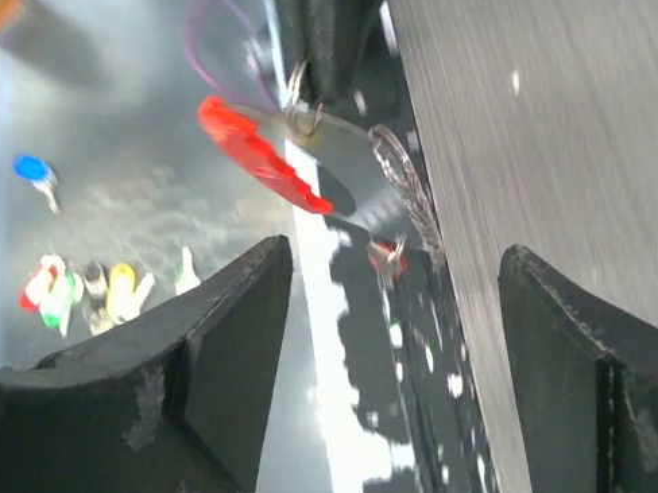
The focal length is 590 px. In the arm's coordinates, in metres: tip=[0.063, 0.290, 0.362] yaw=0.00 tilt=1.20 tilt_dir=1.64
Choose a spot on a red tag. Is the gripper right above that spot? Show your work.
Red tag: pixel (227, 124)
Where the gripper would land: (475, 340)
Offset right in the image ≈ -0.067 m
Offset up in the image ≈ 0.056 m
Image right, in the arm's axes = (cos(yaw), sin(yaw)) = (cos(0.00), sin(0.00)) = (1.000, 0.000)
Image up, in the arm's axes = (-sin(yaw), cos(yaw)) = (0.000, 1.000)
Move = offset right × image right + offset up × image up = -0.067 × (1.000, 0.000) + 0.056 × (0.000, 1.000) = (-0.067, 0.056) m
Goal = tip + move = (0.063, 0.290) + (-0.067, 0.056) = (-0.004, 0.346) m
Length of the move = √((-0.067)² + 0.056²) = 0.087 m
Lined up (within 0.02 m)? 0.087 ≥ 0.02, so no
